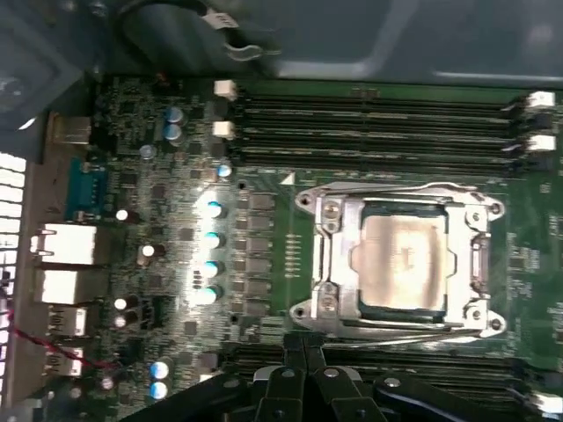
- Could you estimate how far the spot at pixel <204, 184> is from the camera?
(A) 11.5 cm
(B) 27.0 cm
(C) 17.6 cm
- C
- distance camera the silver cpu cover at pixel <330, 255>
(A) 16.6 cm
(B) 9.2 cm
- A
- Find the real distance, not the image one, between the spot at pixel <551, 206> and the silver cpu cover at pixel <330, 255>.
(A) 11.3 cm
(B) 6.3 cm
- A
- what is distance between the spot at pixel <193, 202> and the spot at pixel <230, 310>
(A) 5.7 cm
(B) 11.1 cm
- A
- Give the range difference of the spot at pixel <122, 236> relative to the spot at pixel <13, 210>.
(A) 6.0 cm
(B) 3.6 cm
- B
